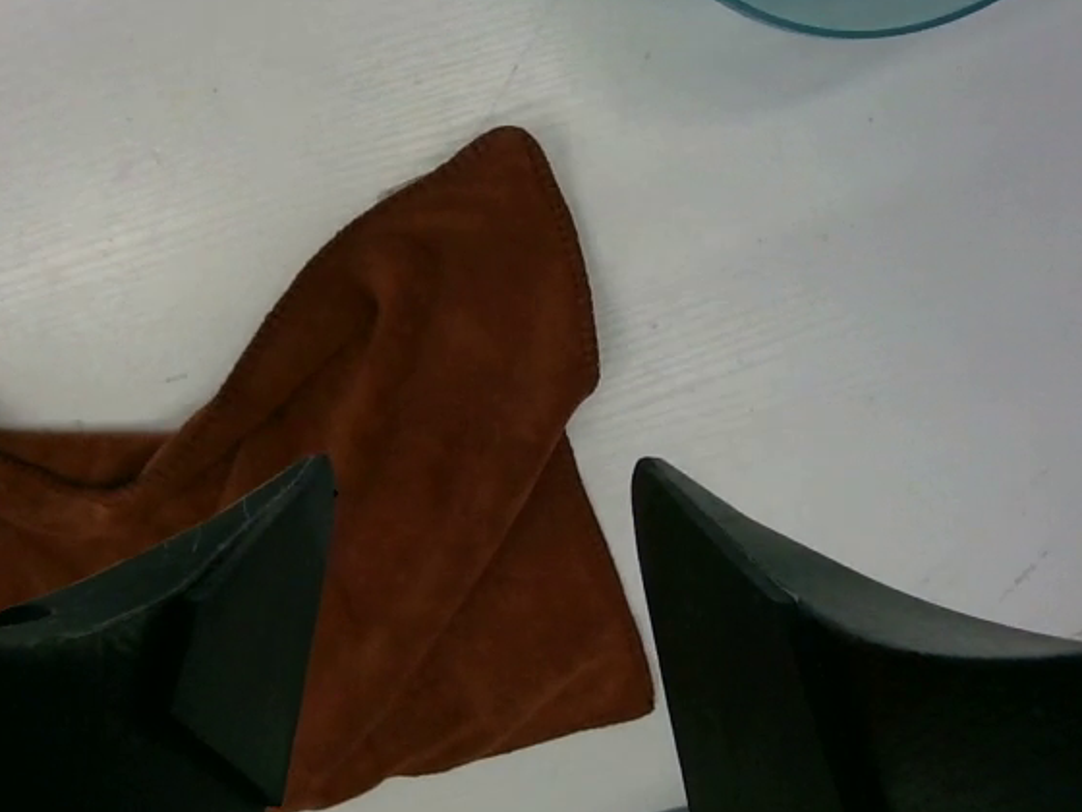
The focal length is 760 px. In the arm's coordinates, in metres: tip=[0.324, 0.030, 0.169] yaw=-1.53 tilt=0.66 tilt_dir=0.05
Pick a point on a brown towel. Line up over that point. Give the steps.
Brown towel: pixel (427, 352)
Spot straight below the gripper: (489, 346)
Gap right in the image ≈ -0.024 m
Gap up in the image ≈ -0.002 m
Image right, in the arm's axes = (cos(yaw), sin(yaw)) = (cos(-1.53), sin(-1.53)) = (0.041, -0.999)
Image up, in the arm's axes = (-sin(yaw), cos(yaw)) = (0.999, 0.041)
Move = gap right × image right + gap up × image up = -0.024 × (0.041, -0.999) + (-0.002) × (0.999, 0.041) = (-0.003, 0.024) m
Target = tip + move = (0.324, 0.030) + (-0.003, 0.024) = (0.321, 0.054) m
Distance to move = √((-0.003)² + 0.024²) = 0.024 m
Lined up to begin with (within 0.02 m)? 0.024 ≥ 0.02, so no
